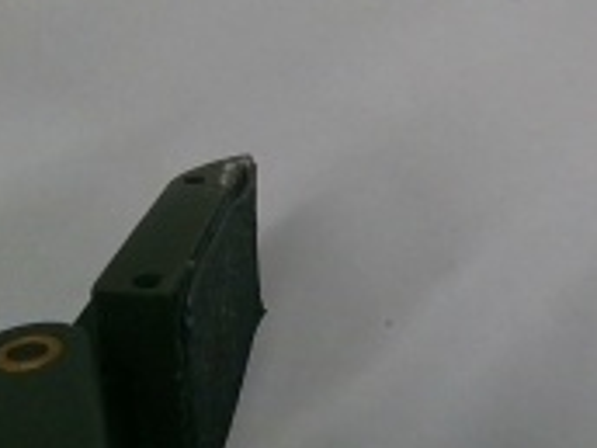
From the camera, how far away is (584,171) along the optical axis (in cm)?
15.2

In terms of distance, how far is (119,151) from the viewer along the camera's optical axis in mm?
135

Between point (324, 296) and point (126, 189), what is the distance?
0.128 ft

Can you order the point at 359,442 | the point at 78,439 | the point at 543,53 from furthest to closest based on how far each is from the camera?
the point at 543,53, the point at 359,442, the point at 78,439

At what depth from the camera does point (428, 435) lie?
5.10 inches

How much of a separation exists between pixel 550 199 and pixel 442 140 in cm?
2.5

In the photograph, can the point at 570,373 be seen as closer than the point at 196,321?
No

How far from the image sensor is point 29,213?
0.130 m

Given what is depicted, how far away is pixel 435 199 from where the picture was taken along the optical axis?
144 millimetres

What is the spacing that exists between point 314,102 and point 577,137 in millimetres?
57

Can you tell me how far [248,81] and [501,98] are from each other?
0.173 ft

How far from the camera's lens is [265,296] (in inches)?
5.19

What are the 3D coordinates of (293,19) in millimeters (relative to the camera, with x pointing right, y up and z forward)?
(-1, 41, 151)

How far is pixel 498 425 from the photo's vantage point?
132mm

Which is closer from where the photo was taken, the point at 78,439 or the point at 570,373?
the point at 78,439

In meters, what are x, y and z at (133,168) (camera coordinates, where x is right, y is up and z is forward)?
(-0.028, 0.010, 0.135)

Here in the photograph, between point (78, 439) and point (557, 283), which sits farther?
point (557, 283)

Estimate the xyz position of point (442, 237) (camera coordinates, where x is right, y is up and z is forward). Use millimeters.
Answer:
(28, -3, 141)

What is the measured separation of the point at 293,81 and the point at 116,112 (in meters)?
0.033

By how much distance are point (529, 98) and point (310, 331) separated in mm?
69

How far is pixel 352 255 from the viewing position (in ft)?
0.449

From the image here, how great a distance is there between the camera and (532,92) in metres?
0.155

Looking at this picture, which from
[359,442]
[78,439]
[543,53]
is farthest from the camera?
[543,53]
